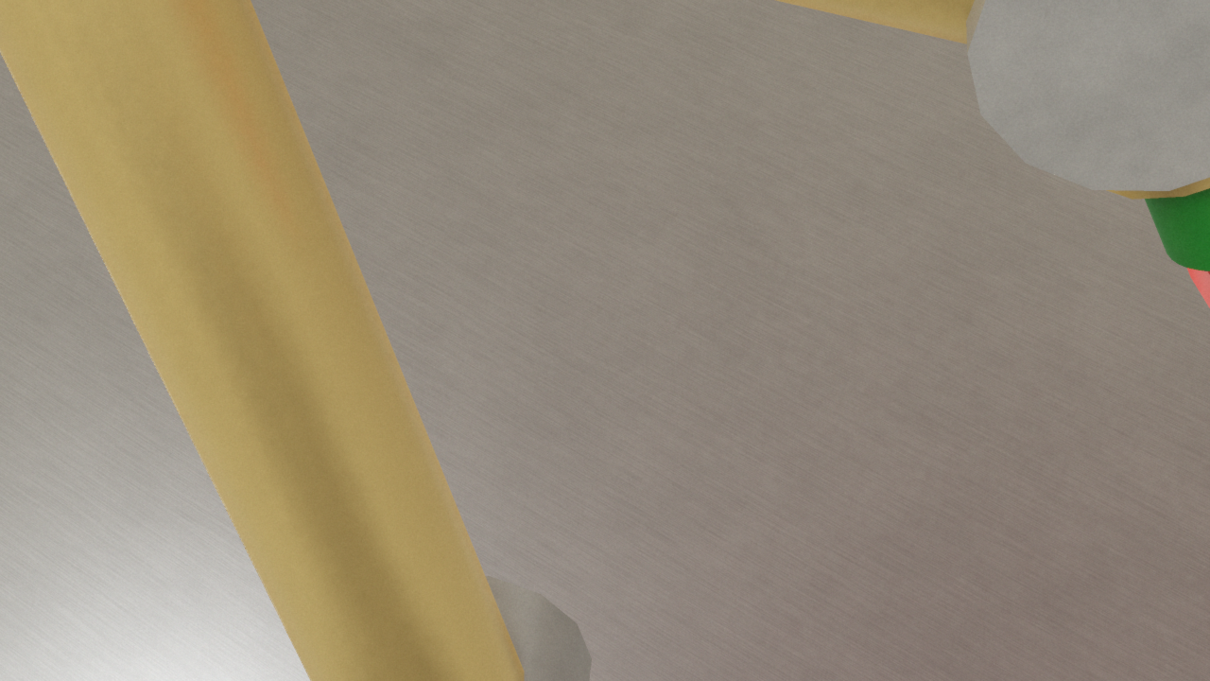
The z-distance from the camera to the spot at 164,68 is 79.7 centimetres.
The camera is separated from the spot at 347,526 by 93.0 centimetres.
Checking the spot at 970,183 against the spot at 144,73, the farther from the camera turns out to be the spot at 970,183.
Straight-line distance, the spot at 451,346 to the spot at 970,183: 33.6 centimetres.
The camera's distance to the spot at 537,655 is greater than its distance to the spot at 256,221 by 22.2 centimetres.
